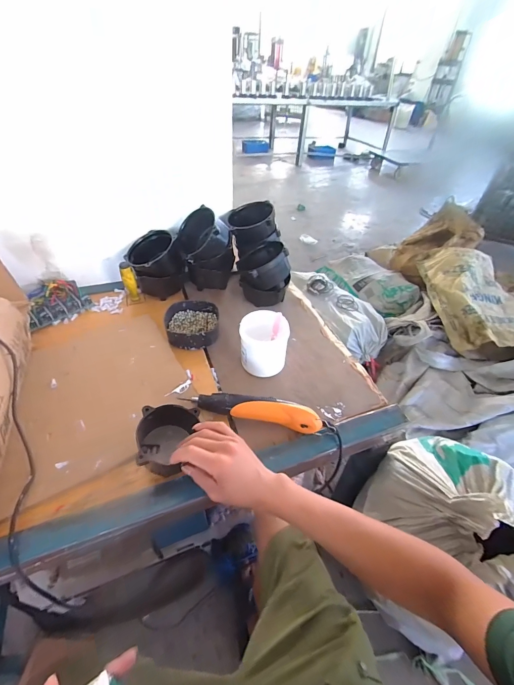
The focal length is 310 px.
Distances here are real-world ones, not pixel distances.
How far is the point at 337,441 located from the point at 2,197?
85.6 cm

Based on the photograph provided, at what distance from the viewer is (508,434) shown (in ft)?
4.000

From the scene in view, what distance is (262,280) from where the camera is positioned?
2.415 feet

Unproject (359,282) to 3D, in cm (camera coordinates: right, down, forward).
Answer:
(67.7, -39.9, 206.3)

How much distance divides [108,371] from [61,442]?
157 millimetres

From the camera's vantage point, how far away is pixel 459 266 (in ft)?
5.539

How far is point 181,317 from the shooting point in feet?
2.447

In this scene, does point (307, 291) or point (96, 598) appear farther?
point (307, 291)

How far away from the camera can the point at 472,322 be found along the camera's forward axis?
1518mm

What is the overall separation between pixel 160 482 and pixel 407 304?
1.881m

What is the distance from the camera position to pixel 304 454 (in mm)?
534

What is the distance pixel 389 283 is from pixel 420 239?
338 mm

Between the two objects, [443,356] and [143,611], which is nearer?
[143,611]

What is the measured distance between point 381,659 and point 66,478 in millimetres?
1125

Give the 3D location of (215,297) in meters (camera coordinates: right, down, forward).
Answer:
(-0.113, -0.123, 0.855)

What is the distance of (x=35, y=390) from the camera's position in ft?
1.918

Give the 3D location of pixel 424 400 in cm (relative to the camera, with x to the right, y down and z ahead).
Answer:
(72.8, 25.1, 135.2)

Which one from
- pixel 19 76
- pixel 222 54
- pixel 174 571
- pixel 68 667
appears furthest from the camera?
pixel 174 571

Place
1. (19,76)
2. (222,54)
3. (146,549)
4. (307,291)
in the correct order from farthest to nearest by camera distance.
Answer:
1. (307,291)
2. (146,549)
3. (222,54)
4. (19,76)

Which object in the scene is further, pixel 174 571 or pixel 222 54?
pixel 174 571

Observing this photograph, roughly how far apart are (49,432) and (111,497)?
0.549ft

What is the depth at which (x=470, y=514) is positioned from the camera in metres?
0.503

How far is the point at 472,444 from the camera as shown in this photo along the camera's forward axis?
1245 mm
